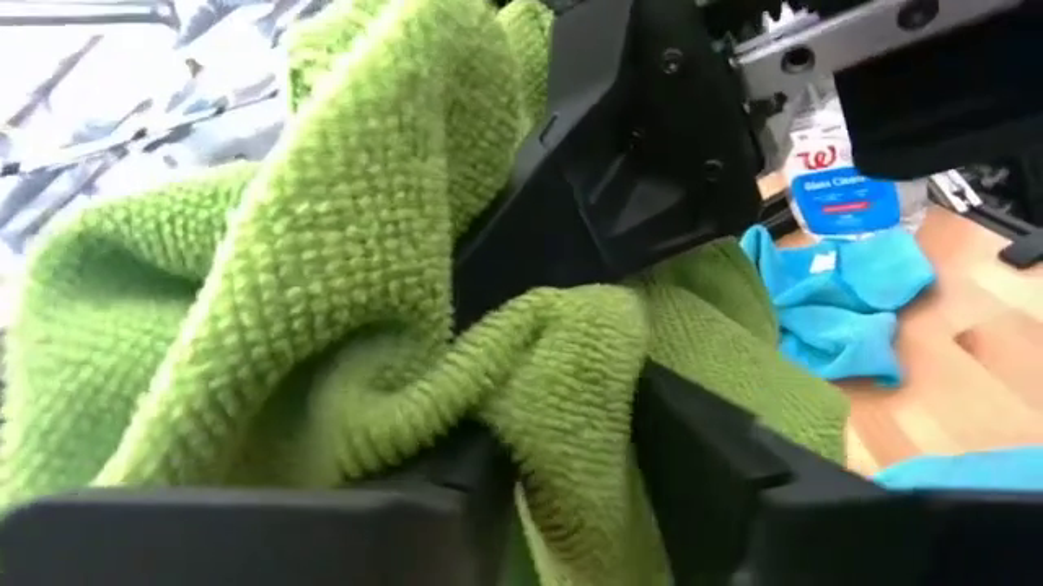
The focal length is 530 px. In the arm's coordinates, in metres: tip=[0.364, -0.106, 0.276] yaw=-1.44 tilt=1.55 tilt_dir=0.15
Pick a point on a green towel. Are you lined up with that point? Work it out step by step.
Green towel: at (563, 349)
Where the gripper would land if lowered vertically: (574, 390)
Error right in the image ≈ 0.007 m, ignoring height (the point only appears left of the landing spot because of the viewpoint)
Error up in the image ≈ -0.022 m, ignoring height (the point only appears above the landing spot because of the viewpoint)
Image right, in the arm's axes = (cos(yaw), sin(yaw)) = (cos(-1.44), sin(-1.44)) = (0.130, -0.991)
Image up, in the arm's axes = (-sin(yaw), cos(yaw)) = (0.991, 0.130)
Move = error right × image right + error up × image up = 0.007 × (0.130, -0.991) + (-0.022) × (0.991, 0.130) = (-0.021, -0.010) m
New position = tip + move = (0.364, -0.106) + (-0.021, -0.010) = (0.343, -0.116) m
Distance to move = √((-0.021)² + (-0.010)²) = 0.023 m
Lined up (within 0.02 m)? 0.023 ≥ 0.02, so no
